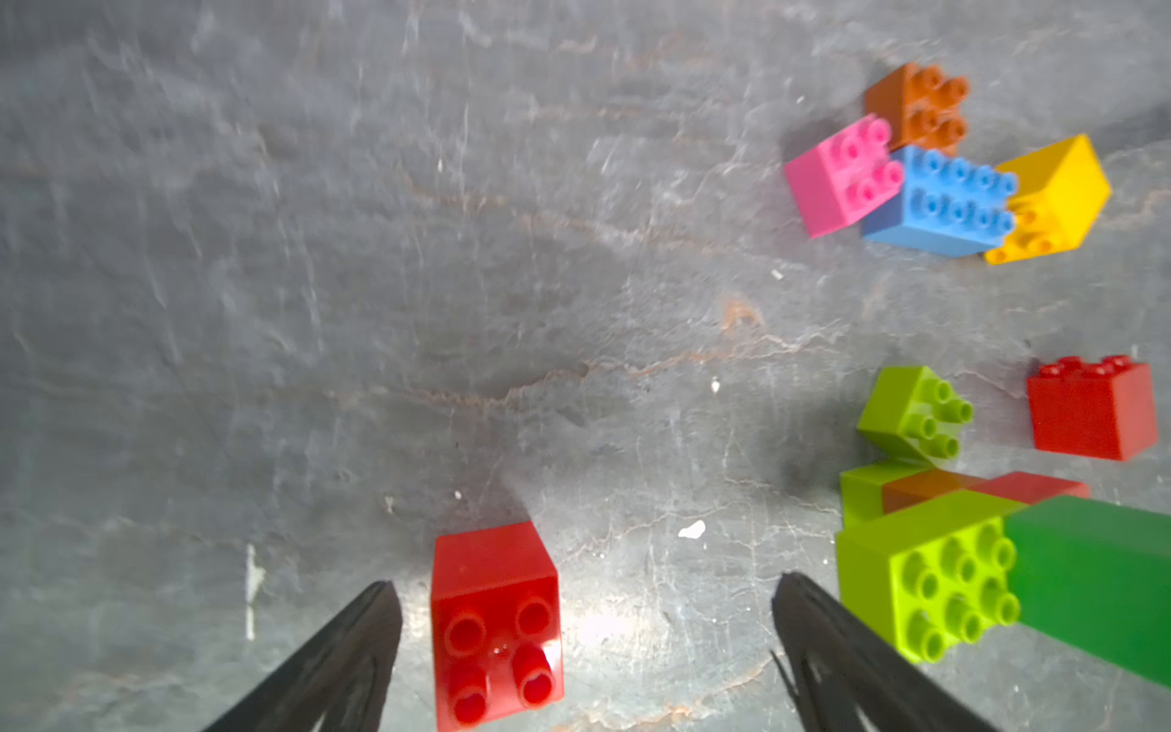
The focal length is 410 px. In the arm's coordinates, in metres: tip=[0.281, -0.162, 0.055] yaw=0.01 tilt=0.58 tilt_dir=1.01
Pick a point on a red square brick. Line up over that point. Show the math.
Red square brick: pixel (498, 624)
Where the gripper would land: (555, 559)
Gap right in the picture ≈ -0.017 m
Gap up in the picture ≈ -0.010 m
Picture right, in the arm's axes = (cos(yaw), sin(yaw)) = (cos(0.01), sin(0.01)) = (1.000, 0.010)
Picture up, in the arm's axes = (-sin(yaw), cos(yaw)) = (-0.010, 1.000)
Move = gap right × picture right + gap up × picture up = -0.017 × (1.000, 0.010) + (-0.010) × (-0.010, 1.000) = (-0.017, -0.010) m
New position = tip + move = (0.281, -0.162) + (-0.017, -0.010) = (0.264, -0.172) m
Length of the move = √((-0.017)² + (-0.010)²) = 0.01972 m
Lined up already (within 0.02 m)? 0.01972 < 0.02, so yes
